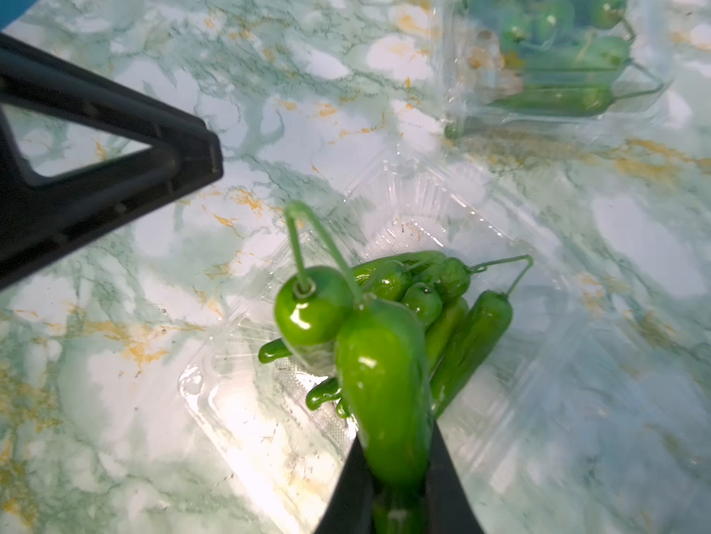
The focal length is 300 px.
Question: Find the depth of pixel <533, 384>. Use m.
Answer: about 0.18 meters

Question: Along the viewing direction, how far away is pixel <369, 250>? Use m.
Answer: about 0.22 meters

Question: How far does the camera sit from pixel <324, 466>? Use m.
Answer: about 0.19 meters

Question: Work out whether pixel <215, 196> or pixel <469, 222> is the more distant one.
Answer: pixel <215, 196>

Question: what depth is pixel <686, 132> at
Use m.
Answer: about 0.20 meters

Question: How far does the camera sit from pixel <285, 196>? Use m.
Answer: about 0.24 meters

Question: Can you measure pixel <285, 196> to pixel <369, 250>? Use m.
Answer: about 0.08 meters

